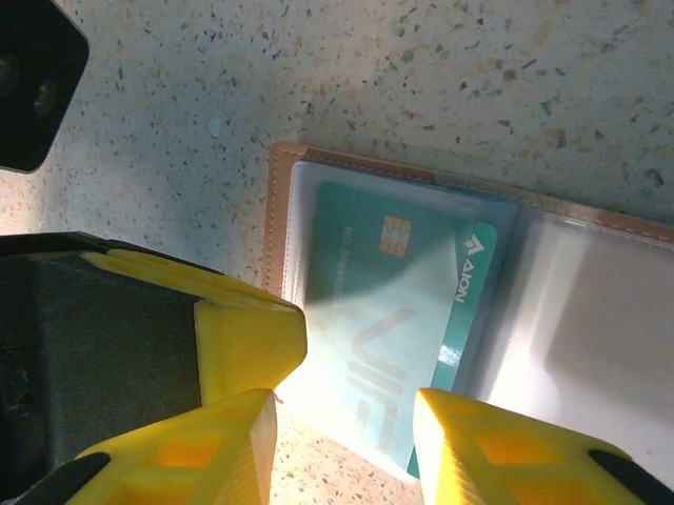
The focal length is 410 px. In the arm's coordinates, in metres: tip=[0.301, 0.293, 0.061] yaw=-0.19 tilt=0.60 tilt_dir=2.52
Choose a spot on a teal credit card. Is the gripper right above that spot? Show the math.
Teal credit card: at (387, 274)
Where the gripper would land: (407, 350)
Gap right in the image ≈ -0.006 m
Gap up in the image ≈ 0.023 m
Image right, in the arm's axes = (cos(yaw), sin(yaw)) = (cos(-0.19), sin(-0.19)) = (0.982, -0.189)
Image up, in the arm's axes = (-sin(yaw), cos(yaw)) = (0.189, 0.982)
Move = gap right · image right + gap up · image up = -0.006 · (0.982, -0.189) + 0.023 · (0.189, 0.982) = (-0.002, 0.024) m
Goal = tip + move = (0.301, 0.293) + (-0.002, 0.024) = (0.299, 0.317) m
Length of the move = √((-0.002)² + 0.024²) = 0.024 m
Lined up (within 0.02 m)? 0.024 ≥ 0.02, so no
